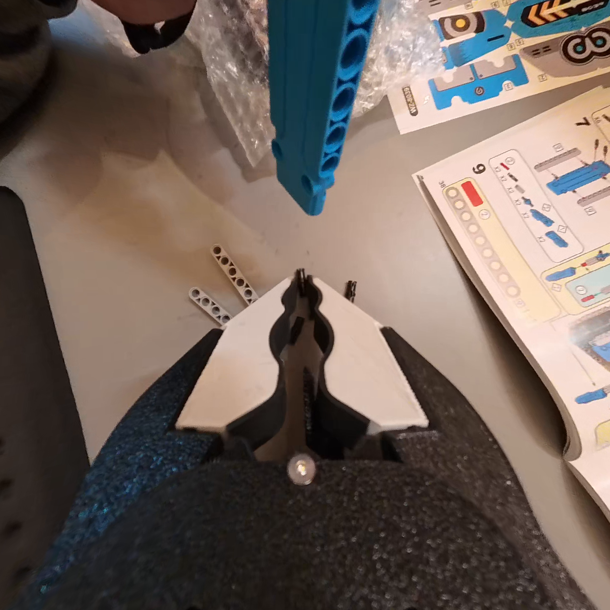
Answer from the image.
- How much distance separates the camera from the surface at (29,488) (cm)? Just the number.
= 13
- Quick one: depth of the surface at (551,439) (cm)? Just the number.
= 14
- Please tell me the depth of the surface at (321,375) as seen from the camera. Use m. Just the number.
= 0.08
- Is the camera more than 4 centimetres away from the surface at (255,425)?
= Yes
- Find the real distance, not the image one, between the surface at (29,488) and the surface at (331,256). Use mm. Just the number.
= 203
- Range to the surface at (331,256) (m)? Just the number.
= 0.16
